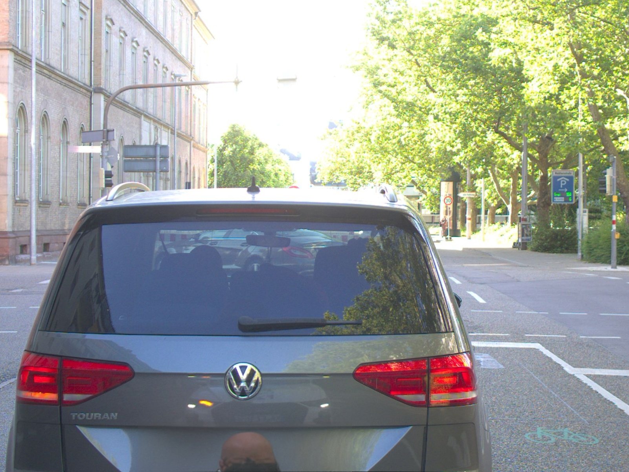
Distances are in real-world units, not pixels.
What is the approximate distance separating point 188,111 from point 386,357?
68.2 metres

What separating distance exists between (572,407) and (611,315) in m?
10.2

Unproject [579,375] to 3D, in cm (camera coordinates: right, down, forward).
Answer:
(259, 136, 1315)

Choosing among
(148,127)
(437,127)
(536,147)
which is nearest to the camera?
(148,127)

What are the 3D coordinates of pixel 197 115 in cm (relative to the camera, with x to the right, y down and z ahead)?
(-662, -676, 7600)

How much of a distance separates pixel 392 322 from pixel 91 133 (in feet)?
146

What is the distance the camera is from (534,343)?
16.2 meters

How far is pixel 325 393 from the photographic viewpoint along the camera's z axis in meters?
4.38

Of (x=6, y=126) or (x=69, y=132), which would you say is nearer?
(x=6, y=126)

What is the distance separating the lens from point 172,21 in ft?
214

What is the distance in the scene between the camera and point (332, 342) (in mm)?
4414

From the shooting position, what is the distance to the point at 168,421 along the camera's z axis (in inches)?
172

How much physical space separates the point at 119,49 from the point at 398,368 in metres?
48.6

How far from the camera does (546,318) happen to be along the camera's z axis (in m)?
20.1

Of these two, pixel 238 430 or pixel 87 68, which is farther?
pixel 87 68

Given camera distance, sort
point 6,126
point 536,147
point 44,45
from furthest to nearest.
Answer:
point 536,147 → point 44,45 → point 6,126

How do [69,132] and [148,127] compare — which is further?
[148,127]

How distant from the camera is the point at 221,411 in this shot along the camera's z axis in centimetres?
435

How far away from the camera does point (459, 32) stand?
192ft

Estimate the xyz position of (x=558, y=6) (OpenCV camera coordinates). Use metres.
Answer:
(7.45, -6.95, 41.08)

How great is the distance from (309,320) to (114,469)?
2.65 ft

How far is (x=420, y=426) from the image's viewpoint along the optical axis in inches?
176

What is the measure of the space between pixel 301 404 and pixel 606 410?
6946 mm
